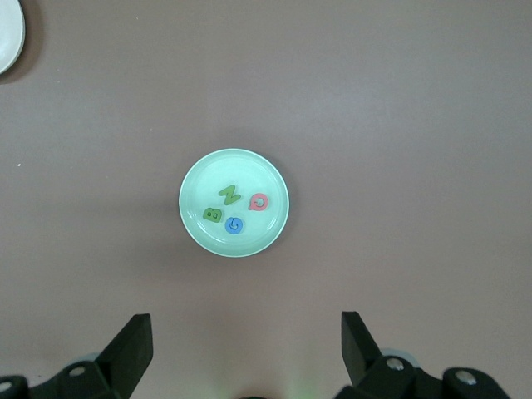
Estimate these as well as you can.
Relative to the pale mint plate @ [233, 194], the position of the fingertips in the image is lower.
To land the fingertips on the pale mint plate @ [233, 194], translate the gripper 4.8 centimeters left, 2.0 centimeters up and 44.1 centimeters forward.
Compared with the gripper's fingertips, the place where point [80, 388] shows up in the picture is lower.
